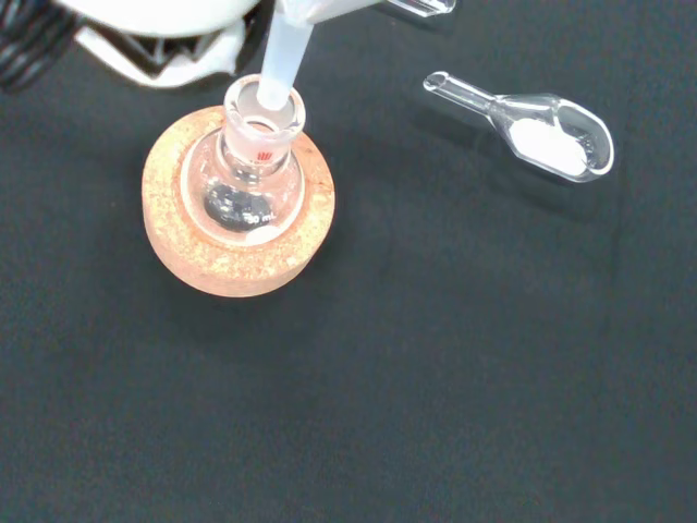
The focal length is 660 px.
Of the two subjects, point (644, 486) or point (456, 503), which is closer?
point (456, 503)

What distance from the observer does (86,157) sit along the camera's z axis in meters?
0.29

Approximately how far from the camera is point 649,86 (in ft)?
1.29

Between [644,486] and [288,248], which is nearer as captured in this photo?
[288,248]

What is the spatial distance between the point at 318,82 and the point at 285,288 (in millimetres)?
108

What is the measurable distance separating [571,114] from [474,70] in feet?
0.19

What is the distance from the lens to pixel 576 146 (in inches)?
13.88

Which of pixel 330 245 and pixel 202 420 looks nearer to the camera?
pixel 202 420

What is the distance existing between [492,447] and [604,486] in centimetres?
5.8

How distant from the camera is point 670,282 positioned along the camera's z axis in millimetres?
355

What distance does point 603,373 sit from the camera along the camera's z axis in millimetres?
327

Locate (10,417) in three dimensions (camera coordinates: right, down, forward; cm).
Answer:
(-12.7, 5.8, 25.1)

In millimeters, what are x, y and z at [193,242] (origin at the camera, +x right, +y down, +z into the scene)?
(-62, -8, 261)

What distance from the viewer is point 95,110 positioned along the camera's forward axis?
0.29 meters

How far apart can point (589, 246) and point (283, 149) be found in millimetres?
192

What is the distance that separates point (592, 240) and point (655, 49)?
140mm

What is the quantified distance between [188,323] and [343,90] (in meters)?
0.14

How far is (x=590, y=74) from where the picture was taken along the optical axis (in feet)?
1.26

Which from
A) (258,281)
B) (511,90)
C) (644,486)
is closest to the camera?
(258,281)

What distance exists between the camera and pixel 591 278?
342 mm

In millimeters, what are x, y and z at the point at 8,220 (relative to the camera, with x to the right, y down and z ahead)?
(-139, -17, 272)

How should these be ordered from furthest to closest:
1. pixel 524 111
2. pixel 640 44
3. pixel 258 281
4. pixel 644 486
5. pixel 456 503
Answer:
1. pixel 640 44
2. pixel 524 111
3. pixel 644 486
4. pixel 456 503
5. pixel 258 281

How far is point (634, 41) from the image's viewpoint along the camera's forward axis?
40.0 centimetres
